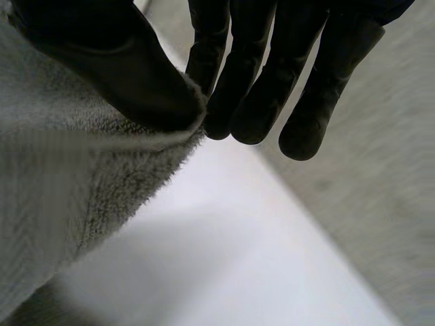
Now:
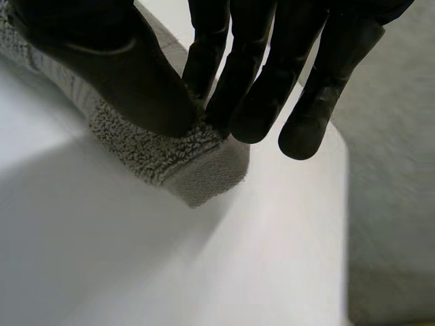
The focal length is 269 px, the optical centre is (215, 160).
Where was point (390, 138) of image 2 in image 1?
out of view
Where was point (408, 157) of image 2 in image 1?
out of view
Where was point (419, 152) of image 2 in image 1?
out of view
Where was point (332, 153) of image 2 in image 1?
out of view
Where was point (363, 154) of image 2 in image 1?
out of view
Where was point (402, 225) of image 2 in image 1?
out of view
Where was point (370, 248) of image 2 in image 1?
out of view
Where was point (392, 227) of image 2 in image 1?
out of view
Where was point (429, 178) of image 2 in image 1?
out of view
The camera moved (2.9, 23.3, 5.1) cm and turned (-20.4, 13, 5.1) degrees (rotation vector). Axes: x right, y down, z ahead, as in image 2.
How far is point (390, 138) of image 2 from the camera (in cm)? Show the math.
In image 1: out of view, so can't triangulate
Depth: about 57.5 cm
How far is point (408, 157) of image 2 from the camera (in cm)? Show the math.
In image 1: out of view, so can't triangulate
Depth: about 57.5 cm
